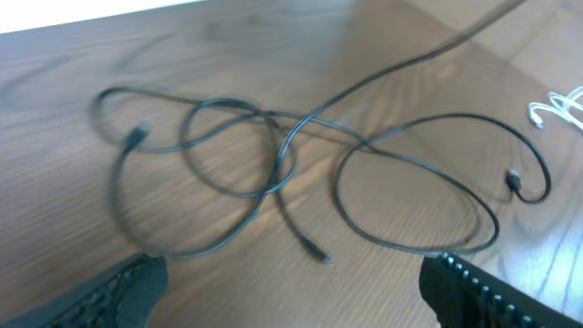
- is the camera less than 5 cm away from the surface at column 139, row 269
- No.
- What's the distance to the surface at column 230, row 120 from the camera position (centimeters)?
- 33.0 cm.
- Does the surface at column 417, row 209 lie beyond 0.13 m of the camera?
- Yes.
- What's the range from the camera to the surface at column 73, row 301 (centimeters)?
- 6.3 cm.
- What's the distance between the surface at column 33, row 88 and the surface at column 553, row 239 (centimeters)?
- 58.2 cm.
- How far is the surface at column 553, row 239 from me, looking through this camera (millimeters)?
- 349 mm.
